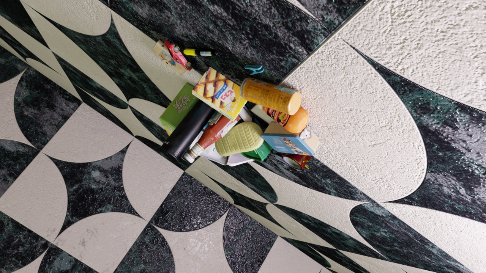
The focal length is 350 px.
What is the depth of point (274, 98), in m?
0.804
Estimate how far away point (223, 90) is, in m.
0.937
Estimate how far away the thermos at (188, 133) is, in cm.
107.9
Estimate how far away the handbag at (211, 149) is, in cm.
127.0
